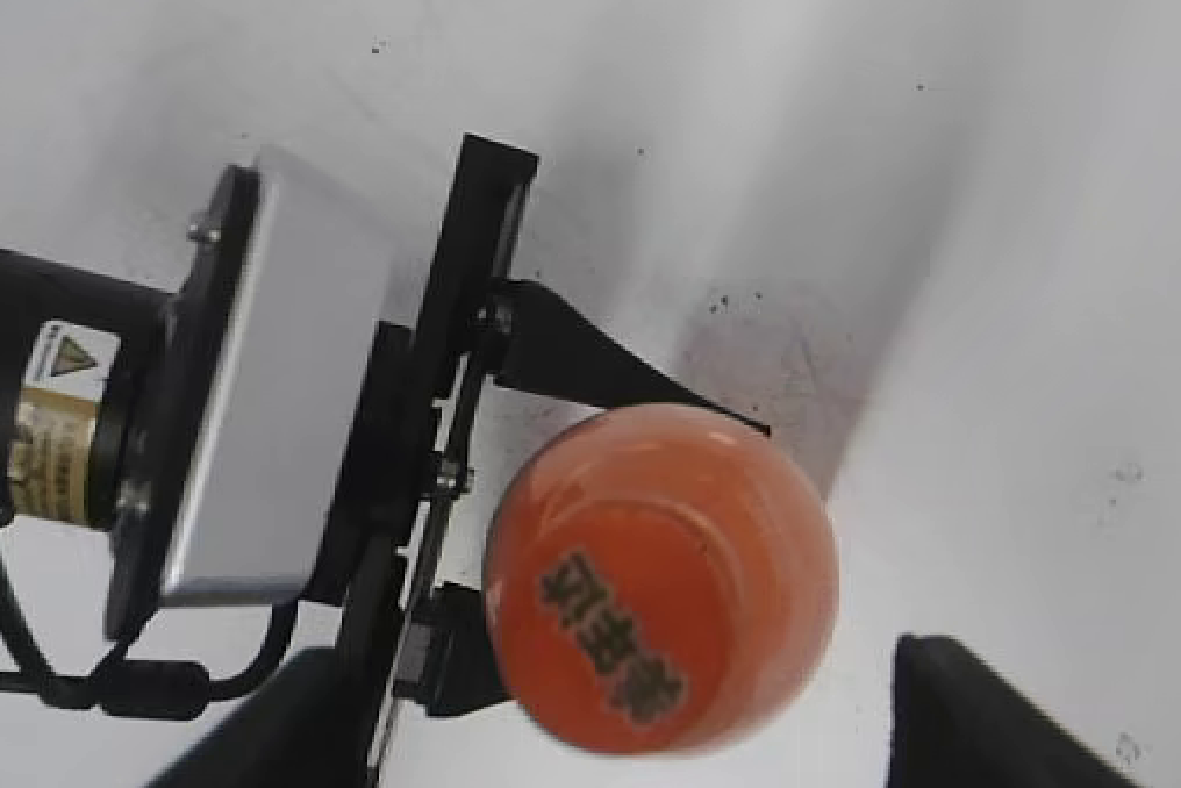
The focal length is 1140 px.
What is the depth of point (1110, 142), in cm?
36.1
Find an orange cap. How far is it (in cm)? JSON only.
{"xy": [661, 570], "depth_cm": 14.1}
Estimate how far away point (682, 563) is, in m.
0.141
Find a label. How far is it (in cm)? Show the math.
Pixel: (66, 375)
Opposite edges: (43, 517), (78, 325)
Size in pixels = sqrt((78 - 43)^2 + (517 - 325)^2) = 195 px
True size: about 4.3 cm
Depth = focal length * true size / size in pixels = 1140 * 4.3 / 195 = 25.1 cm
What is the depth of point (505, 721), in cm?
40.1
